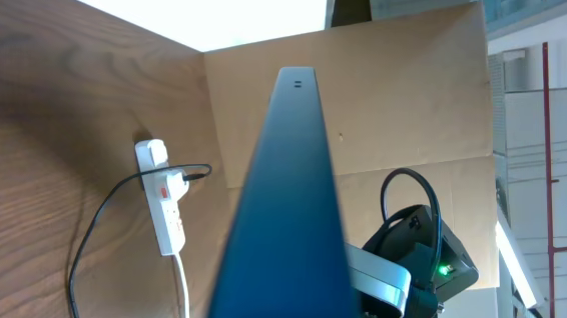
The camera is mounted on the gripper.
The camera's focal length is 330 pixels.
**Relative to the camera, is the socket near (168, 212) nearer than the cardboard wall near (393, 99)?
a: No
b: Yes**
b

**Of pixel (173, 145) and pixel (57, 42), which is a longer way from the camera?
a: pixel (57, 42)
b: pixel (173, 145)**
b

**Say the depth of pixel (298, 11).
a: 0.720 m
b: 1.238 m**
a

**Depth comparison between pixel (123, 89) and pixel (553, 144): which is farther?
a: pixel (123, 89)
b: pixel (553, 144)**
b

